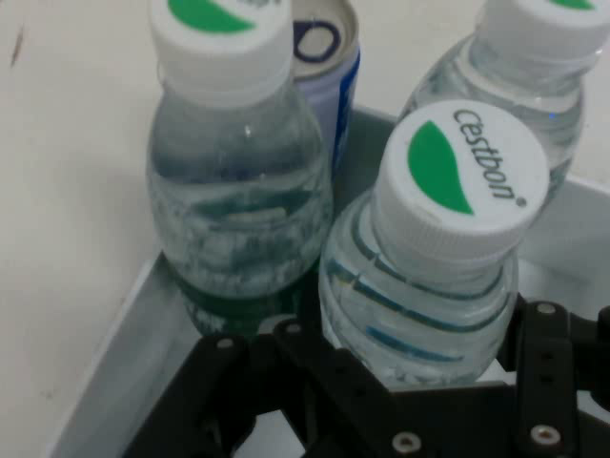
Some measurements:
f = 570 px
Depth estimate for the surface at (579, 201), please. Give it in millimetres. About 257 millimetres from the camera.
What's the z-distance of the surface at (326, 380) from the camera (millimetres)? 113 millimetres from the camera.
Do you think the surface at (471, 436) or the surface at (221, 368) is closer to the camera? I'd say the surface at (471, 436).
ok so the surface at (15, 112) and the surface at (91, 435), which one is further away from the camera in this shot The more distant is the surface at (15, 112).
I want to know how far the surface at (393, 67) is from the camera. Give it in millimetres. 374 millimetres from the camera.
